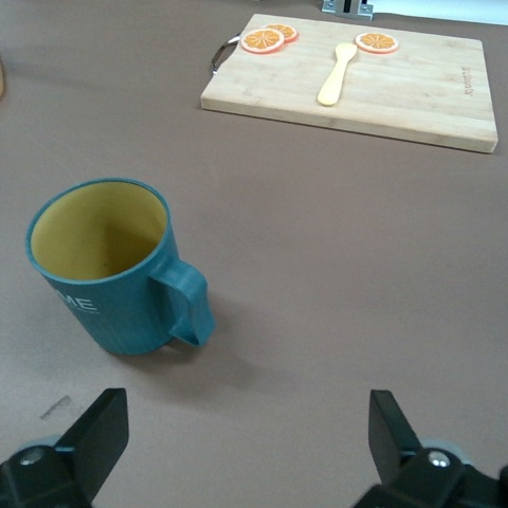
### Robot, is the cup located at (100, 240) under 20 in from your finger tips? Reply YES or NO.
YES

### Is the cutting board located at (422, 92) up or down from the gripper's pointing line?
up

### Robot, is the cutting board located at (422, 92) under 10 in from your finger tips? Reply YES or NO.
NO

